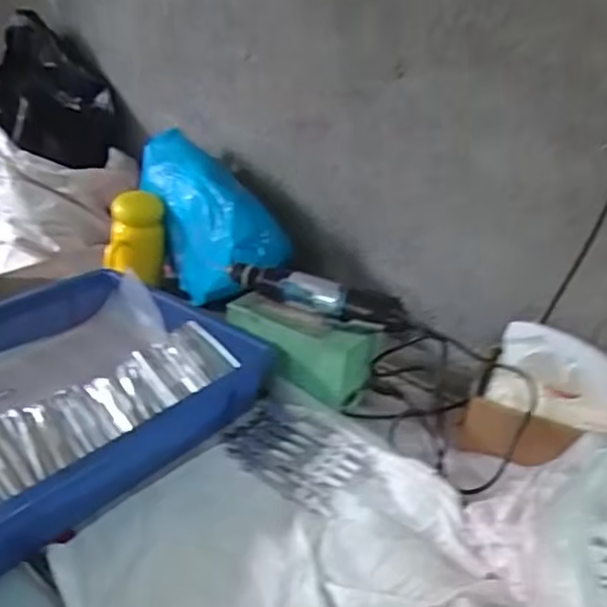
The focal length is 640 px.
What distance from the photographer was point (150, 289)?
2.438ft

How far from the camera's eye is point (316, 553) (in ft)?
1.627

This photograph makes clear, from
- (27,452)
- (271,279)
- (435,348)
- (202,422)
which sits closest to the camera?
(27,452)

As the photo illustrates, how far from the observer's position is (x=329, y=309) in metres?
0.668

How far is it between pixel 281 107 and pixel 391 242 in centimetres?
23.8

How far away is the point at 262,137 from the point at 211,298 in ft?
0.828

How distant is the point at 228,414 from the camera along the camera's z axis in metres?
0.641

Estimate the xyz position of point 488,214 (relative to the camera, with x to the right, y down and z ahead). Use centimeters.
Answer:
(20.9, -10.1, 72.1)

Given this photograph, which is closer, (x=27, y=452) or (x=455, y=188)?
(x=27, y=452)

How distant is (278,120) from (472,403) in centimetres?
47.3

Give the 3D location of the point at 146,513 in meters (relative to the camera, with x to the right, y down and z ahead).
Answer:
(-0.139, 0.185, 0.562)

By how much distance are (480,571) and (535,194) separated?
0.383m

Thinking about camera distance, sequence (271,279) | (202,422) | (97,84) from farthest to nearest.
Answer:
(97,84), (271,279), (202,422)

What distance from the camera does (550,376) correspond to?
0.616 meters

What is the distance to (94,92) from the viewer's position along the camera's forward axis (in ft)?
3.561

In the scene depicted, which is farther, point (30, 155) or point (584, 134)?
point (30, 155)

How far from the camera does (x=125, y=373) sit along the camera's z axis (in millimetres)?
643

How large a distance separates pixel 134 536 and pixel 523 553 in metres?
0.310

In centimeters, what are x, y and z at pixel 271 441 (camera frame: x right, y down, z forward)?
(-3.1, 13.5, 62.3)

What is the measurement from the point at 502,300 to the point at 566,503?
0.329m

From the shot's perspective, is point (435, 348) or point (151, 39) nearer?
point (435, 348)

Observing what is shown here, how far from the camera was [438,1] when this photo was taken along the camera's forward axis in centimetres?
75.7

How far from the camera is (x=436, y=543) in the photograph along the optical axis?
1.769 feet
